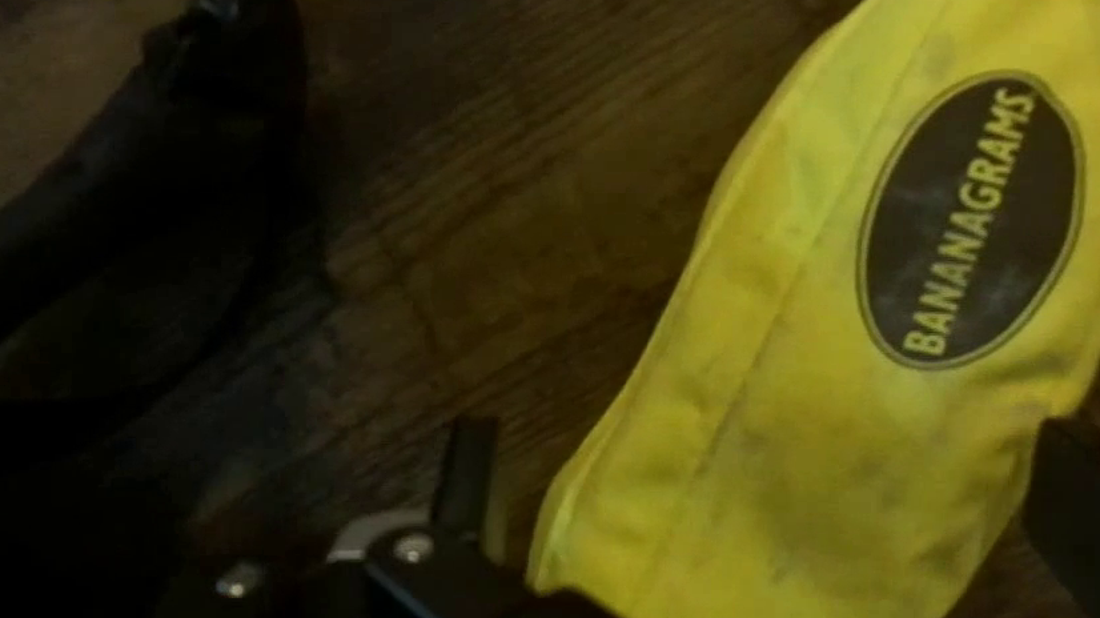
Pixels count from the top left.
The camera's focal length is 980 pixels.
Query: To set a sponge in the opposite half of the image from the yellow pouch at x=787, y=492, should the robot put it in the right or left half?
1. right 2. left
Result: 2
Query: To set a cup at the far right of the pair in the image, next to which object should it go, the yellow pouch at x=787, y=492 or the dark label at x=971, y=205?
1. the dark label 2. the yellow pouch
Result: 1
Query: For the shortest reach from an image edge to the dark label at x=971, y=205, should the arm enter from the right or left edge?
1. left 2. right
Result: 2
Query: With y pointing up, when moving the mouse from the dark label at x=971, y=205 to the yellow pouch at x=787, y=492, is the vertical offset negative or positive?
1. positive 2. negative
Result: 2
